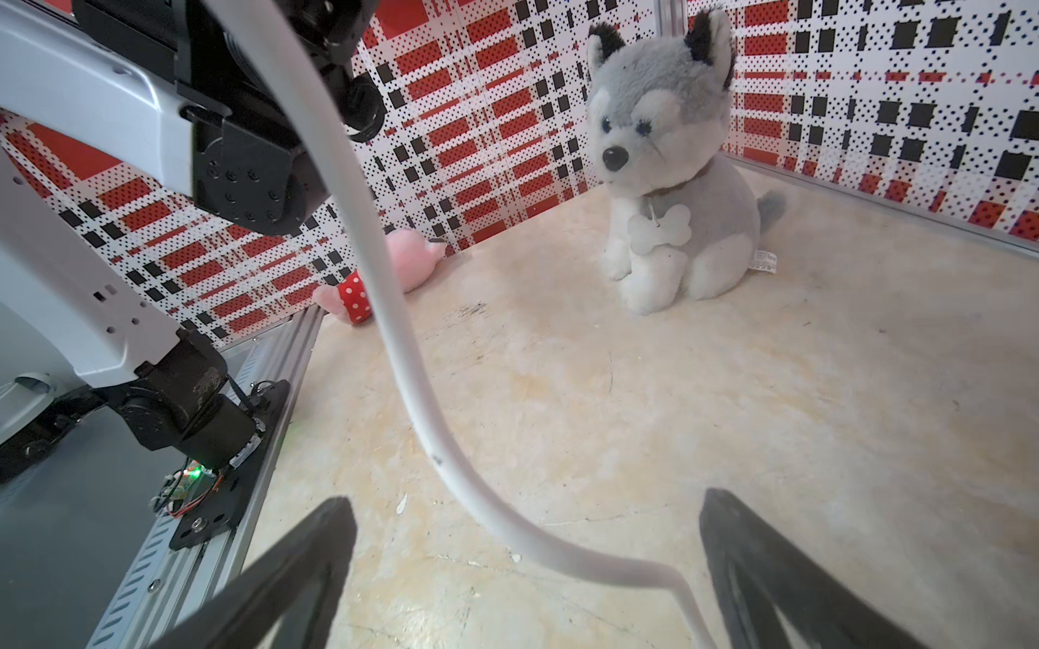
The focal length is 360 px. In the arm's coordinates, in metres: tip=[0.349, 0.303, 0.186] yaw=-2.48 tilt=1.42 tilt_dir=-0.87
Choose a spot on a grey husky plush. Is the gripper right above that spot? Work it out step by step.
Grey husky plush: at (670, 169)
Spot straight below the gripper: below the image
Error right in the image ~ 0.115 m
Error up in the image ~ 0.252 m
Image right, in the arm's axes = (cos(yaw), sin(yaw)) = (cos(-2.48), sin(-2.48)) = (-0.789, -0.614)
Image up, in the arm's axes = (-sin(yaw), cos(yaw)) = (0.614, -0.789)
Move = error right * image right + error up * image up = 0.115 * (-0.789, -0.614) + 0.252 * (0.614, -0.789) = (0.064, -0.269) m
Target = tip + move = (0.349, 0.303) + (0.064, -0.269) = (0.413, 0.034) m
Length of the move = sqrt(0.064**2 + (-0.269)**2) = 0.277 m
Lined up (within 0.02 m)? 0.277 >= 0.02, so no
